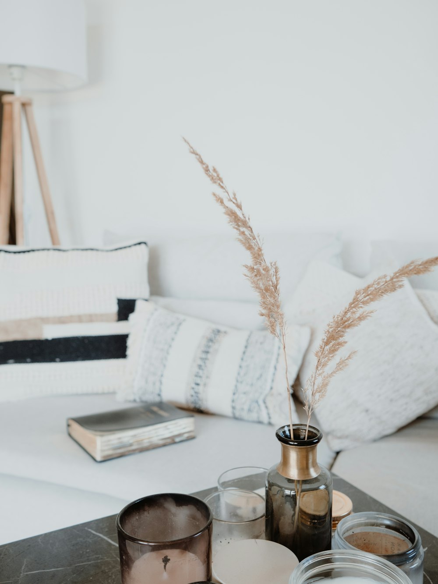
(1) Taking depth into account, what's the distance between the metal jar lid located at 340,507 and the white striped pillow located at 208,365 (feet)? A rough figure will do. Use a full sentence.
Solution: Between the metal jar lid located at 340,507 and the white striped pillow located at 208,365, the distance is 2 feet.
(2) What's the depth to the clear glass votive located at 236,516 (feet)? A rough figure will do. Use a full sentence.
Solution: In camera coordinates, the clear glass votive located at 236,516 has a depth of 4 feet.
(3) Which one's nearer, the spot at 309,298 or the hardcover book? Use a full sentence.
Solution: When the spot at 309,298 and the hardcover book are compared by distance to the camera, the closer is the hardcover book.
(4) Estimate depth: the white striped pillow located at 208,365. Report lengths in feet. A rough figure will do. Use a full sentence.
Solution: The white striped pillow located at 208,365 has a depth from the camera of 6 feet.
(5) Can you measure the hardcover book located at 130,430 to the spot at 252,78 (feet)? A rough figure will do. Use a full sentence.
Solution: The estimated distance from the spot at 252,78 to the hardcover book located at 130,430 is 4 feet.
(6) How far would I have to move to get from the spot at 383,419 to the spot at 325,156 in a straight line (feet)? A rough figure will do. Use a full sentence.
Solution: The 3D distance between the spot at 383,419 and the spot at 325,156 comes to 3 feet.
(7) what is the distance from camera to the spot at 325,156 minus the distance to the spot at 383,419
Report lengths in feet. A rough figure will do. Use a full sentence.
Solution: Relative to the camera, the spot at 325,156 is deeper than the spot at 383,419 by 2 feet.
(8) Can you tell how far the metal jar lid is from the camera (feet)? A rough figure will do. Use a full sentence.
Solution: The metal jar lid appears at a camera distance of 4 feet.
